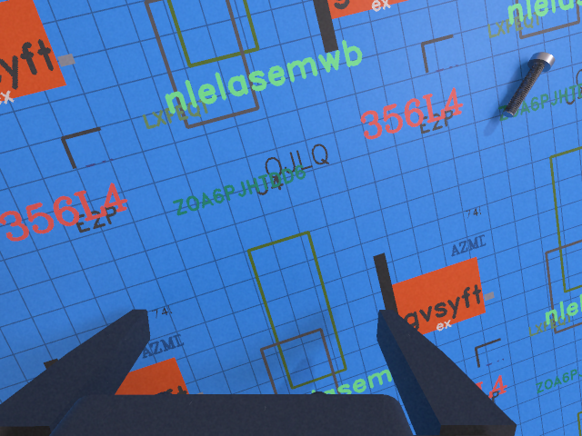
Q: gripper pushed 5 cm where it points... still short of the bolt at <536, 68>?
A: No.
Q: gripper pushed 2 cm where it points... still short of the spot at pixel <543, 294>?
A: Yes.
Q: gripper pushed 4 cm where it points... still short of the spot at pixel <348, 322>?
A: No.
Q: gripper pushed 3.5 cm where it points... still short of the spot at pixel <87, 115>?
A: No.
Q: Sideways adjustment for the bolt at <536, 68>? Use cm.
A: It's 12.2 cm to the right.
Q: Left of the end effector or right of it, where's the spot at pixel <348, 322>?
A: My answer: right.
